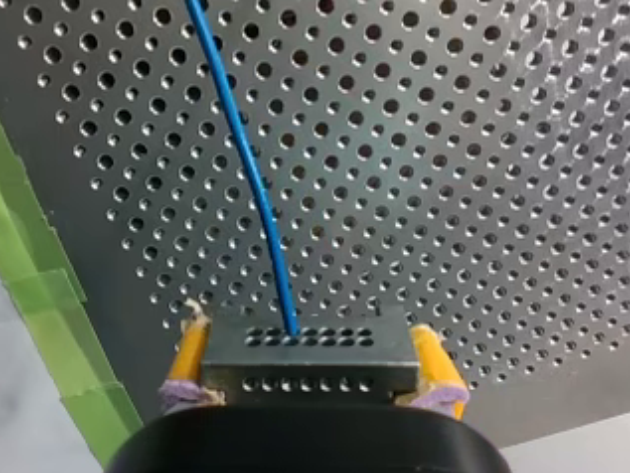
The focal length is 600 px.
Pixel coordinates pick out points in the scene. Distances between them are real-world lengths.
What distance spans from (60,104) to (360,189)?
0.538 ft

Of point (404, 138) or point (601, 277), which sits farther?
point (601, 277)

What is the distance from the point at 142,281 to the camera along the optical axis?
0.35 meters

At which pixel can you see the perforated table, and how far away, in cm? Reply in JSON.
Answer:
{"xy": [517, 148], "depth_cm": 33.5}

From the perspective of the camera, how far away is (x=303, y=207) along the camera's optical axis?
1.127ft

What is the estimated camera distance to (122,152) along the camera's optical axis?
318 millimetres

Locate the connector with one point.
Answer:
(311, 368)

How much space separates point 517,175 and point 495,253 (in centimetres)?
4.9

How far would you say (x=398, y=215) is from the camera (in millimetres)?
347

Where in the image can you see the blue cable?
[251,177]

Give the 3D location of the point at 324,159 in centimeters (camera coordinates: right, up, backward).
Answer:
(0.5, 4.2, -33.0)

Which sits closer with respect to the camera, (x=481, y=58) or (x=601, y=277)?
(x=481, y=58)

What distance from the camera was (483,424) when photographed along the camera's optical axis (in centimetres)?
41.7

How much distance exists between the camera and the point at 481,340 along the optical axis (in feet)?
1.27

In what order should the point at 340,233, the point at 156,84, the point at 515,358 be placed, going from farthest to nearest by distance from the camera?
1. the point at 515,358
2. the point at 340,233
3. the point at 156,84

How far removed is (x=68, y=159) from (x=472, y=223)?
22.8 cm

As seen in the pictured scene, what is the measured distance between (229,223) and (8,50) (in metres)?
0.14

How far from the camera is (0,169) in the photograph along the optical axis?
1.039 ft

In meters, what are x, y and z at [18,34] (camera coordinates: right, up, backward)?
(-0.143, 0.097, -0.290)

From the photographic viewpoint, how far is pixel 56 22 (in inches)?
11.38
